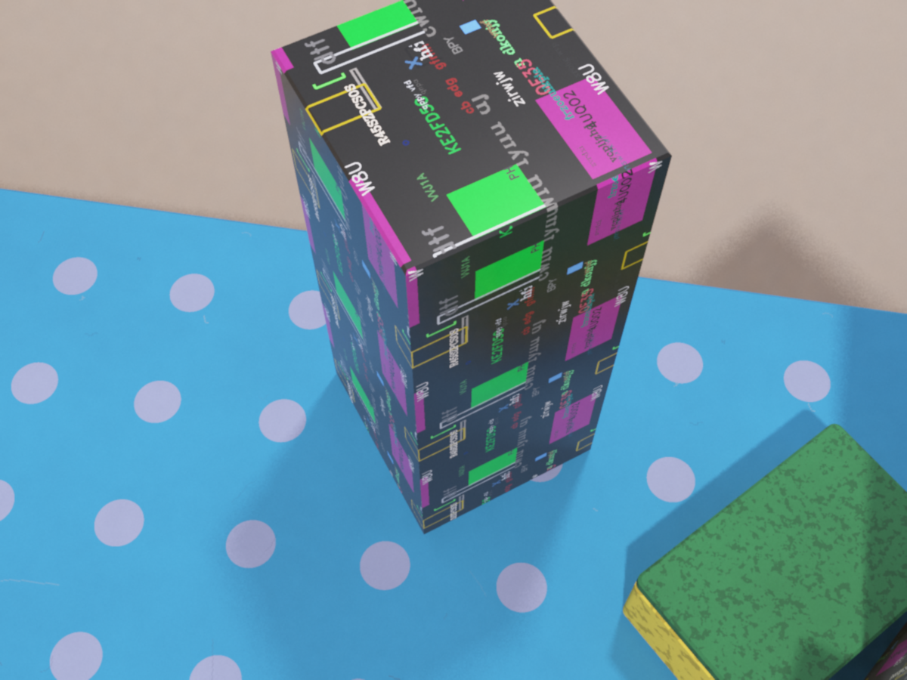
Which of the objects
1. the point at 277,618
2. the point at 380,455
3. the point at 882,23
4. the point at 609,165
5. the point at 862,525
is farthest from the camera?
the point at 882,23

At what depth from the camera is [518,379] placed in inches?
13.19

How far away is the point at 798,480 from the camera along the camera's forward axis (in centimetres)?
38.0

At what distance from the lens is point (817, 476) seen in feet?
1.249

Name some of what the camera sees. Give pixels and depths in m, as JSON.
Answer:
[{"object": "box", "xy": [469, 234], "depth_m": 0.257}]

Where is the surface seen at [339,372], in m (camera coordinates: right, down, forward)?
(-0.044, 0.013, 0.433)

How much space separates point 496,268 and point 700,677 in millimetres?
172

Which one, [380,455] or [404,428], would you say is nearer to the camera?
[404,428]

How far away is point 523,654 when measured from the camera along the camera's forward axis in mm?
392

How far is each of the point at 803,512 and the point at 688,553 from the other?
0.042 meters

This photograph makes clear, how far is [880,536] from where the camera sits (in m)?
0.371

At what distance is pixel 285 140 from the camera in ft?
3.170

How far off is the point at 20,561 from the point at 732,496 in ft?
0.859

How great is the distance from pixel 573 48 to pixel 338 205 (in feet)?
0.234

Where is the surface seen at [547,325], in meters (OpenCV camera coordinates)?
(0.026, -0.004, 0.313)

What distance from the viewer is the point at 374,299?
30.0 cm

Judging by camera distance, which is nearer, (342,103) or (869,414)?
(342,103)

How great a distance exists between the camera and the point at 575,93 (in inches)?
10.88
